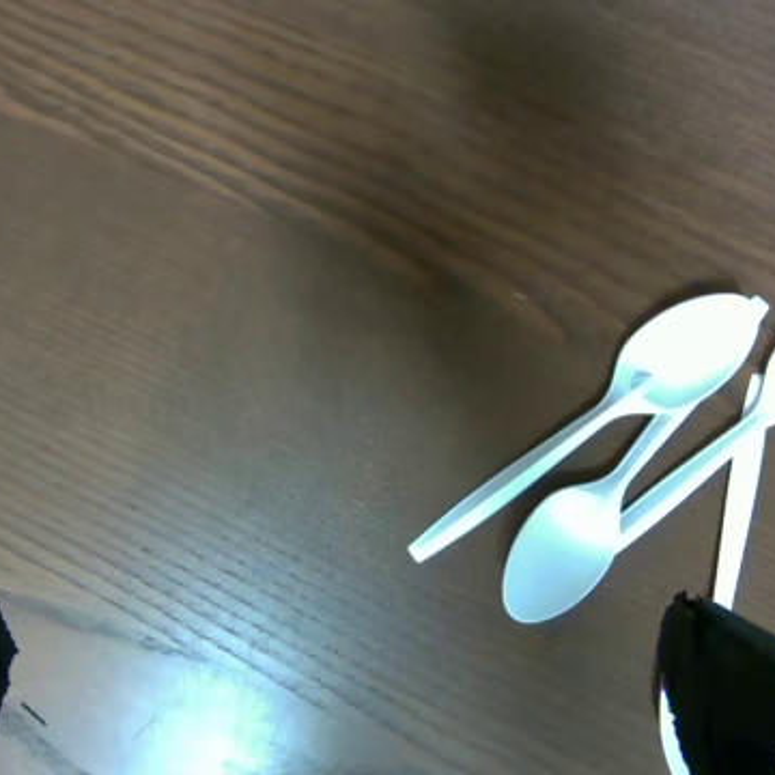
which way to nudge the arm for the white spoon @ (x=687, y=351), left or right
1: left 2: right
2
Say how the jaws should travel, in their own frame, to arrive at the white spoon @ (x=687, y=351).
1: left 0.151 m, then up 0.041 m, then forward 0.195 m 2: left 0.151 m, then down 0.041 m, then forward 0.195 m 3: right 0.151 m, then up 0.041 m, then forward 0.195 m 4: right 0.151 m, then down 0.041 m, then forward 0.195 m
4
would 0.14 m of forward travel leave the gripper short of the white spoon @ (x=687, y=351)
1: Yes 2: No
1
